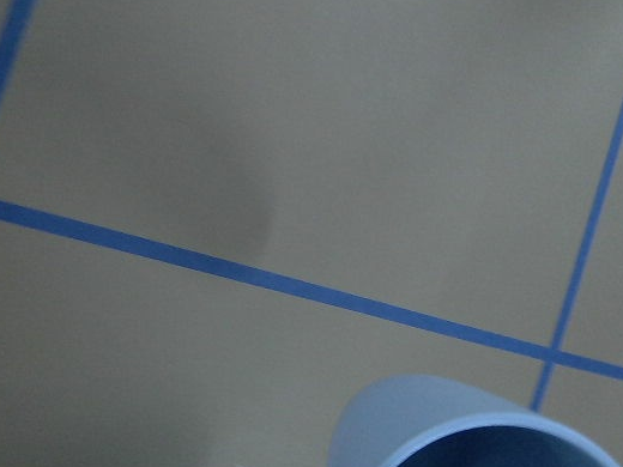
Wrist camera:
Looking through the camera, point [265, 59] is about 31.9 centimetres away.
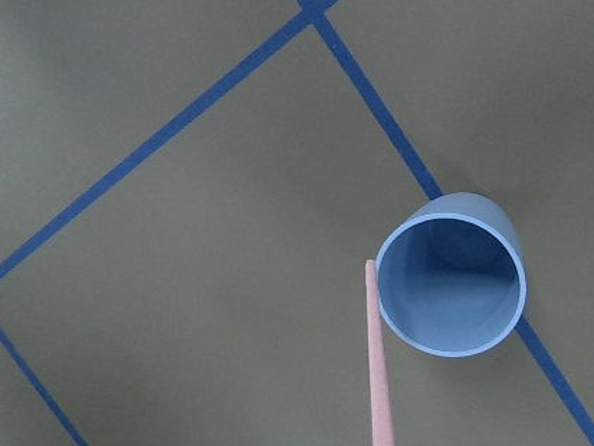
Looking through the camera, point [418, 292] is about 39.1 centimetres away.
